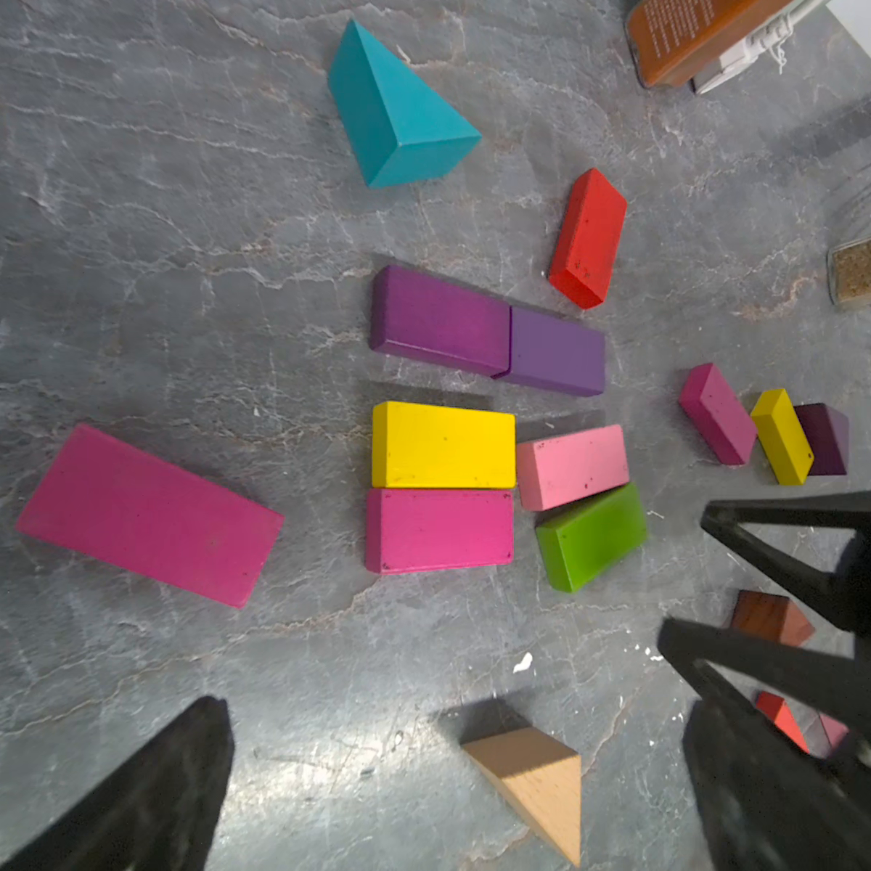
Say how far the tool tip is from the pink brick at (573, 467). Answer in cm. 15
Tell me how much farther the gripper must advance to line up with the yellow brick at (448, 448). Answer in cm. 11
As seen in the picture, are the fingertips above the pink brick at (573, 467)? No.
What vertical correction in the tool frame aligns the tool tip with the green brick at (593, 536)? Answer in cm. 5 down
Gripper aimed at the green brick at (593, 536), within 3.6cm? No.
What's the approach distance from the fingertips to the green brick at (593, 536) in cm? 12
